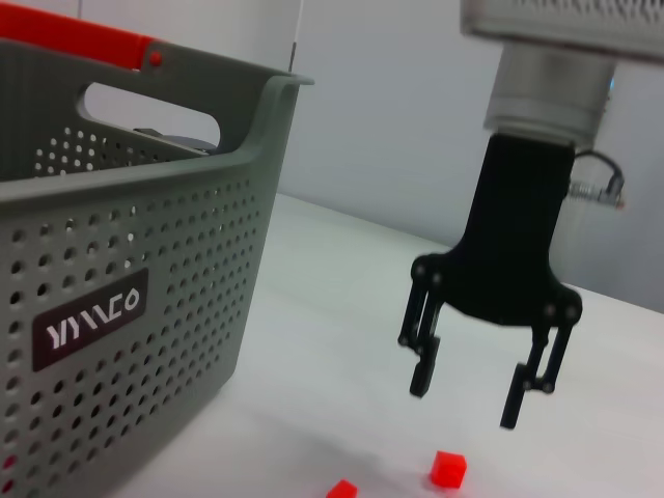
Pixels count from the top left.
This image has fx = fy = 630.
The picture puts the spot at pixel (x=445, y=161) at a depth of 84 centimetres.
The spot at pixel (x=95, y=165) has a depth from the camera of 44 centimetres.
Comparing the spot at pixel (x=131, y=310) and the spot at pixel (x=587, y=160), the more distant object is the spot at pixel (x=587, y=160).
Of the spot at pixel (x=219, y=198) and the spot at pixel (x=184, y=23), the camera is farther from the spot at pixel (x=184, y=23).
